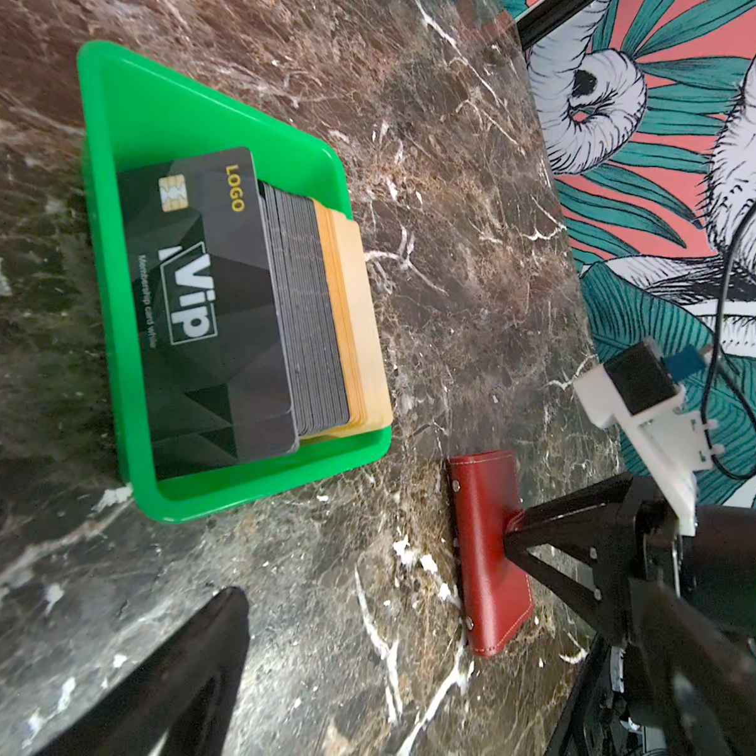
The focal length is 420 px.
1. Counting objects from the left edge of the photo, would the marble seen at (x=422, y=630) be counted before the credit cards seen at (x=213, y=314)?
No.
2. The green tray seen at (x=252, y=484) never gets reached by a sideways scan starting at the image centre if the scan goes which way, left or right?
Right.
3. If the robot collected items in top-down order as shown in the photo, which of the credit cards seen at (x=213, y=314) or the marble seen at (x=422, y=630) would be collected later?
The marble.
4. Which of the marble seen at (x=422, y=630) or the credit cards seen at (x=213, y=314) could the wrist camera touch with a shorter straight move?
The credit cards.
5. After turning this image 90 degrees to the left, is the green tray seen at (x=252, y=484) in the bottom or top half?
Bottom.
6. On a mirror-reversed display of this view, which side of the marble seen at (x=422, y=630) would the credit cards seen at (x=213, y=314) show up on, right or left?
Right.
